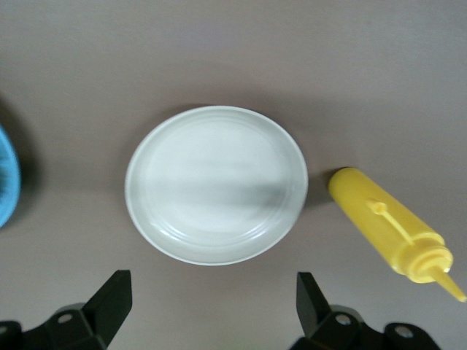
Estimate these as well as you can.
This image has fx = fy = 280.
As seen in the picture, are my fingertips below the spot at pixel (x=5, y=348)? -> No.
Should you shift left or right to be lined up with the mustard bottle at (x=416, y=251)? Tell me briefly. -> It's right for the mustard bottle.
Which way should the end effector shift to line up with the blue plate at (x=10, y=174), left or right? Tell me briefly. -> Left, I think.
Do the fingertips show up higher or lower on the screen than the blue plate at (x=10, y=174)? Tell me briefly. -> In the shot, the fingertips appear lower than the blue plate at (x=10, y=174).
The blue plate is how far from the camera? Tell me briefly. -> The blue plate sits about 278 mm away.
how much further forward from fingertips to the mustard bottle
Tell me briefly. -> Around 64 mm to go.
